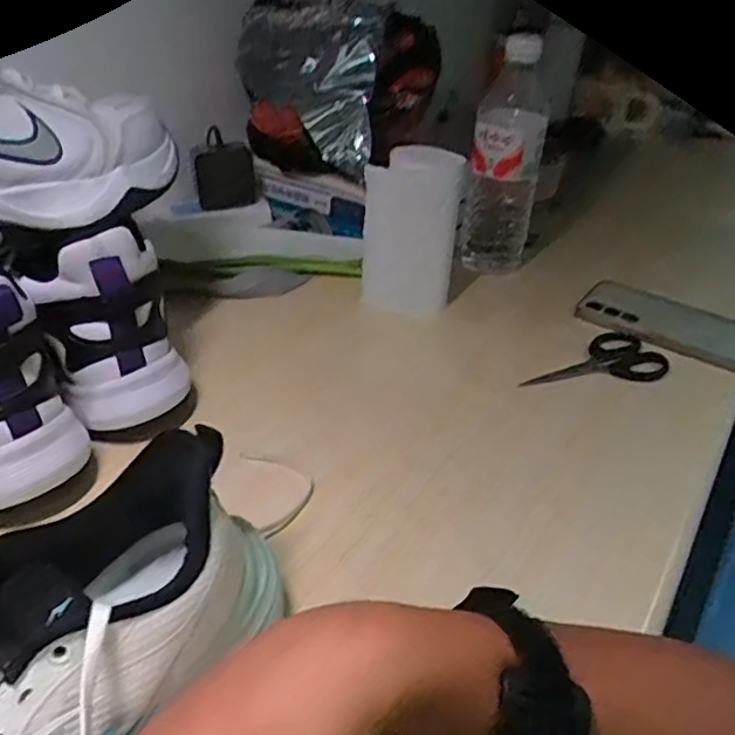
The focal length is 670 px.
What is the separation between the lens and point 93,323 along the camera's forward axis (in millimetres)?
427

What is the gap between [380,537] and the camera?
1.386 feet

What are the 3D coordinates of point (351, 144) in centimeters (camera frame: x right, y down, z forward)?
(-1.7, -24.6, 74.2)

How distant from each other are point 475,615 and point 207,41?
2.075 feet

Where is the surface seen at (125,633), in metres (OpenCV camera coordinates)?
(-0.091, 0.100, 0.252)

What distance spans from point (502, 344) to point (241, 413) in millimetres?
268

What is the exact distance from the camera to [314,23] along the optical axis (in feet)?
2.427

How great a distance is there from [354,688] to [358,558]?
0.209 m

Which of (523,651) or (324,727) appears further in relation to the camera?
(523,651)

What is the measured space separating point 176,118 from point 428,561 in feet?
1.741

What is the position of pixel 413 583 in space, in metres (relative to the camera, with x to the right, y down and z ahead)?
(0.028, 0.130, 0.403)

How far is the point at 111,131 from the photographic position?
43.4cm

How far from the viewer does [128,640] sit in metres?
0.253

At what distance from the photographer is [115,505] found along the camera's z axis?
11.59 inches

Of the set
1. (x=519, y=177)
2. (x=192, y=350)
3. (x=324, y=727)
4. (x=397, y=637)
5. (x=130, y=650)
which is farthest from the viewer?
(x=519, y=177)

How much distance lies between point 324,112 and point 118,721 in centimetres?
63.1

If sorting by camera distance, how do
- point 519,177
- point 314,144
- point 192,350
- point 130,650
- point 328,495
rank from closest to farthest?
point 130,650 → point 328,495 → point 192,350 → point 519,177 → point 314,144

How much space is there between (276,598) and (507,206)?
49.4 centimetres

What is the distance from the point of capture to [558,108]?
1.319 m

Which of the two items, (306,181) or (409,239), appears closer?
(409,239)

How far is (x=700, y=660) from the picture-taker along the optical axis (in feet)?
0.947

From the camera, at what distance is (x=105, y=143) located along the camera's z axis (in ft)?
1.401

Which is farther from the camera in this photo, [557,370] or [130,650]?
[557,370]
